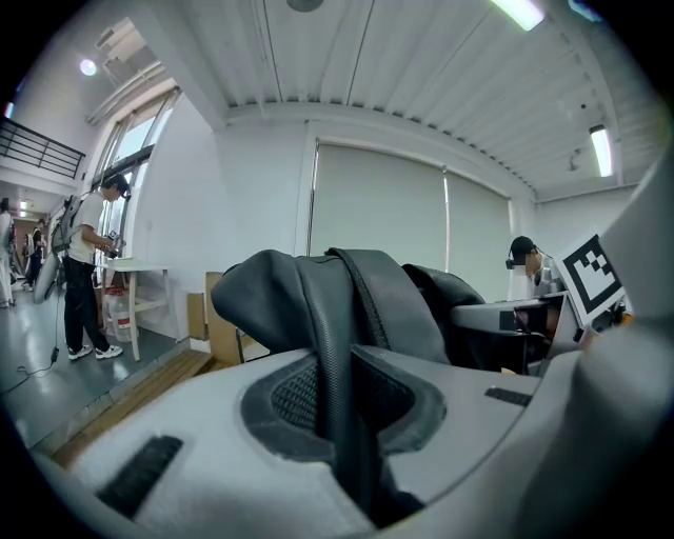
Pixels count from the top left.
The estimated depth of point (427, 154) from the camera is 60 in.
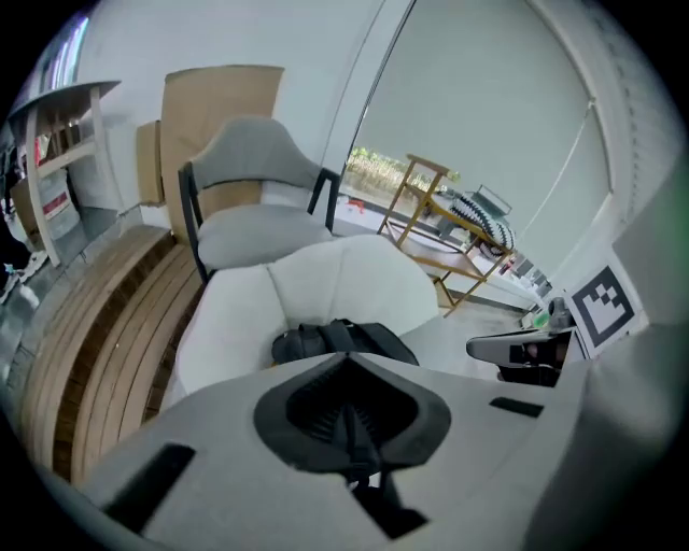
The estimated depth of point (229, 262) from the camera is 14 in.
